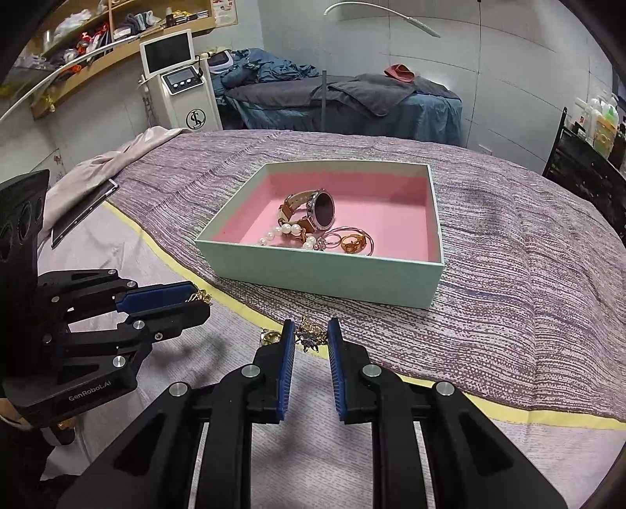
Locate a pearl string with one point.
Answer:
(281, 230)

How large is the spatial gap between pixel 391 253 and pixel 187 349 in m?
0.196

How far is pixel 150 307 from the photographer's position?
131 millimetres

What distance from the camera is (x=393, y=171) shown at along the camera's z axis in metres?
0.238

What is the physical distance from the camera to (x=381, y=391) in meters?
0.068

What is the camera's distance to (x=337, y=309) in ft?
0.586

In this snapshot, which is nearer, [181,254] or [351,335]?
[351,335]

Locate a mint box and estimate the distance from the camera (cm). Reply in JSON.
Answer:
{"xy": [313, 270], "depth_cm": 17.0}

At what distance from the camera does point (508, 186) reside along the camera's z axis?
24.8 centimetres

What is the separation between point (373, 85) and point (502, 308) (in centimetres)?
87.8

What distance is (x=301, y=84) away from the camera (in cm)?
104.0

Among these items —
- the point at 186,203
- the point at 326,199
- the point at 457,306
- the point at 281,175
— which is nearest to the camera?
the point at 457,306

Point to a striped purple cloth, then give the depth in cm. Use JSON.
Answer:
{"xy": [508, 274], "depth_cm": 16.3}

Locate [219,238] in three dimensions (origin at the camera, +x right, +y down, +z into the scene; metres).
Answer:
(-0.092, -0.025, 0.223)

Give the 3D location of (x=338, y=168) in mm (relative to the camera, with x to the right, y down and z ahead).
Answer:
(29, -109, 258)

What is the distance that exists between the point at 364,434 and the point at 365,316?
3.35 inches

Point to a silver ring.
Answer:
(270, 337)

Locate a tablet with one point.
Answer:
[84, 213]

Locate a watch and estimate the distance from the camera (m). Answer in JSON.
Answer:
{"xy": [323, 209], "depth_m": 0.239}

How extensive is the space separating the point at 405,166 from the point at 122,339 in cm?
28.0

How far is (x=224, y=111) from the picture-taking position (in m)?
1.494

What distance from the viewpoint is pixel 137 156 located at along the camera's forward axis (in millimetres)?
530

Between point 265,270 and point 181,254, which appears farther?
point 181,254
